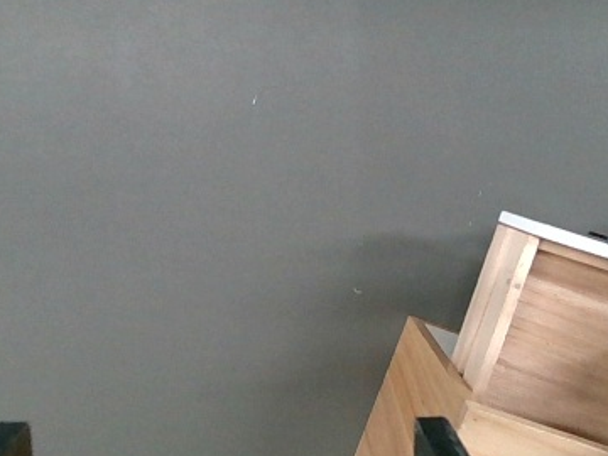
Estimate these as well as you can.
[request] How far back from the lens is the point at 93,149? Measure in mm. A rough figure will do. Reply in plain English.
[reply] It's 603mm away.
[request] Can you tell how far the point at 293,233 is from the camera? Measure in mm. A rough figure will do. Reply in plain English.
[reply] Somewhere near 620mm.
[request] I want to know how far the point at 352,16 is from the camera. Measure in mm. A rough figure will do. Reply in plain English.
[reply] The point at 352,16 sits about 592mm away.
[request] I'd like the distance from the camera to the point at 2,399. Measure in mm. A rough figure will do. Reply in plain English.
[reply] Around 638mm.
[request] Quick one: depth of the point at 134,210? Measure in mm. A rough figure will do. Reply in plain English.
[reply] It's 613mm away.
